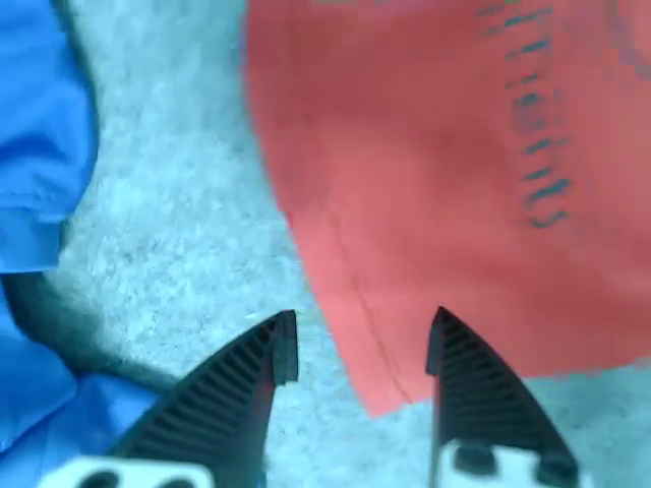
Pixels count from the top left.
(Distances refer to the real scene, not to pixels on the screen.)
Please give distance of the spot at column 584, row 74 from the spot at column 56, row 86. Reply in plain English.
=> Best guess: 159 millimeters.
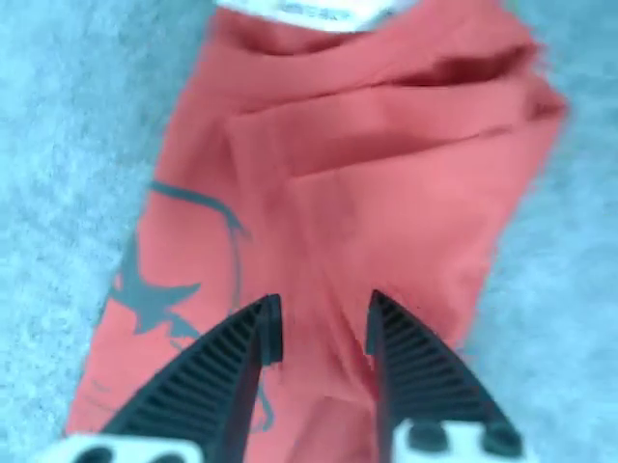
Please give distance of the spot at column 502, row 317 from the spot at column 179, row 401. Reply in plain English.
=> Best guess: 133 millimeters.
